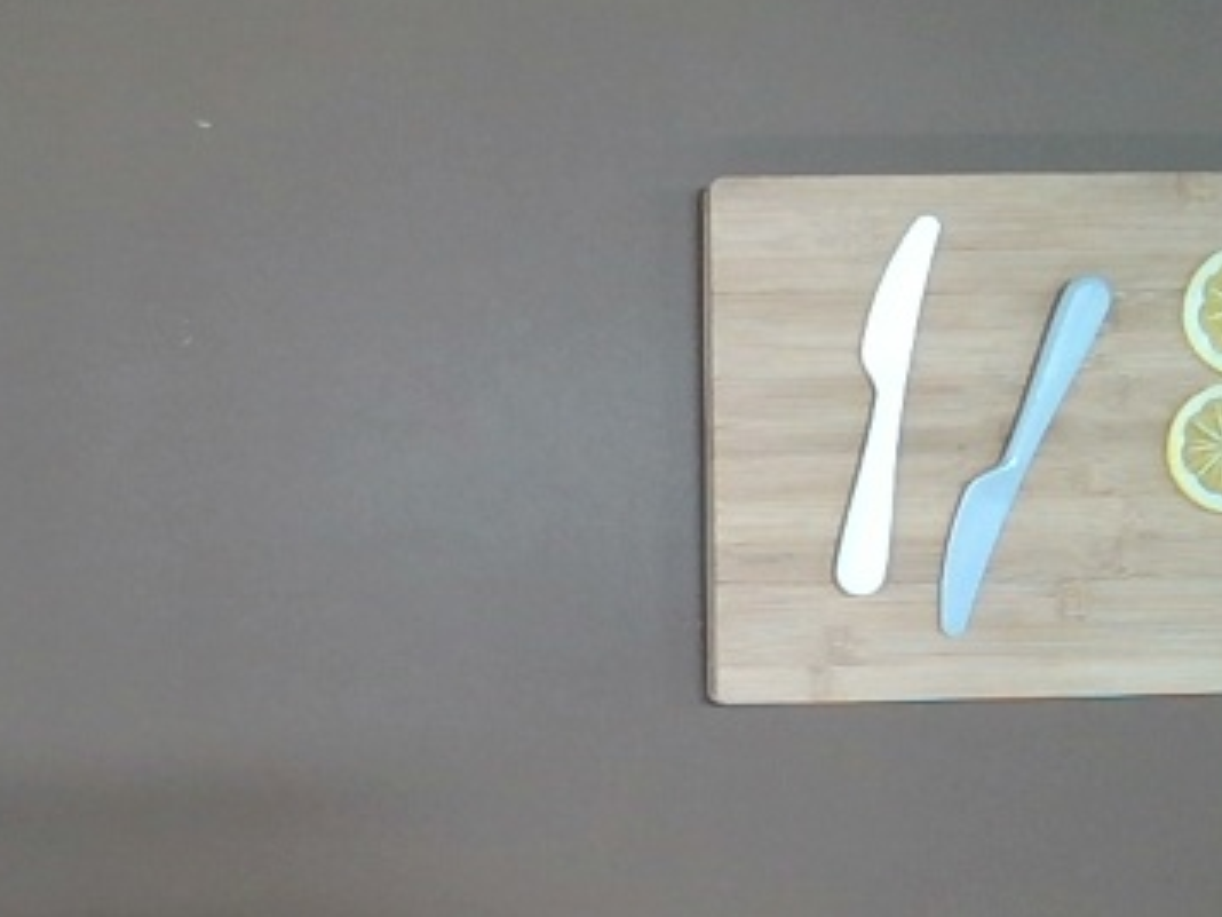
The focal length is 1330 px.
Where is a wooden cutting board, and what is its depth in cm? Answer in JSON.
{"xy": [1120, 589], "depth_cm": 61.1}
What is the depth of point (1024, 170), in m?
0.614
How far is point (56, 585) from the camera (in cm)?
61.2
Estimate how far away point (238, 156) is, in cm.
60.4
